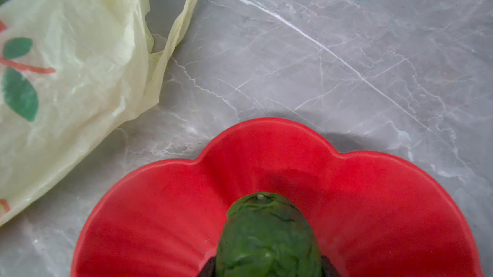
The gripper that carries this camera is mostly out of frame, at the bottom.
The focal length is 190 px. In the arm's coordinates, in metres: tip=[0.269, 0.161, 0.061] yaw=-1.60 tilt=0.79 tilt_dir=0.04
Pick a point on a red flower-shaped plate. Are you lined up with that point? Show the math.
Red flower-shaped plate: at (159, 228)
Where the gripper would land if lowered vertically: (264, 266)
Gap right in the picture ≈ -0.073 m
Gap up in the picture ≈ 0.017 m
Picture right, in the arm's axes = (cos(yaw), sin(yaw)) = (cos(-1.60), sin(-1.60)) = (-0.029, -1.000)
Picture up, in the arm's axes = (-sin(yaw), cos(yaw)) = (1.000, -0.029)
Move = gap right × picture right + gap up × picture up = -0.073 × (-0.029, -1.000) + 0.017 × (1.000, -0.029) = (0.019, 0.073) m
Goal = tip + move = (0.269, 0.161) + (0.019, 0.073) = (0.288, 0.234) m
Distance to move = √(0.019² + 0.073²) = 0.075 m
Lined up (within 0.02 m)? 0.075 ≥ 0.02, so no
